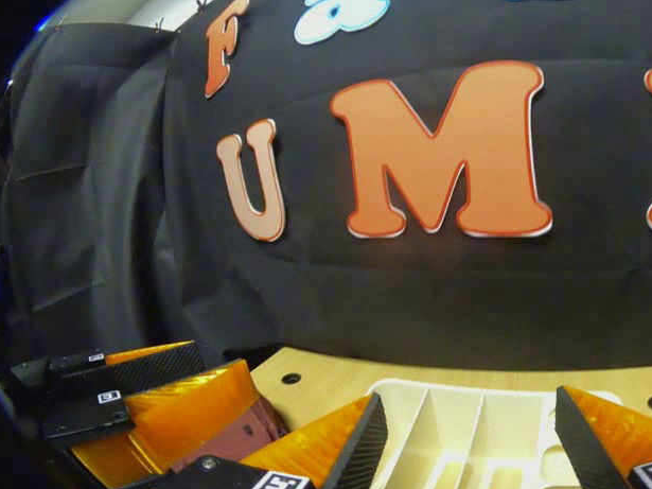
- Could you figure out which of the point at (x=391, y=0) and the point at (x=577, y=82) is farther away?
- the point at (x=391, y=0)
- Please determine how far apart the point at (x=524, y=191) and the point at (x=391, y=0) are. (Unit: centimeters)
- about 46.5 cm
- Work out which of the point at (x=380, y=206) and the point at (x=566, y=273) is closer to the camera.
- the point at (x=566, y=273)
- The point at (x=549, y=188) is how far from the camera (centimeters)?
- about 40.7 cm
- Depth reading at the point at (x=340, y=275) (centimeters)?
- about 71.4 cm
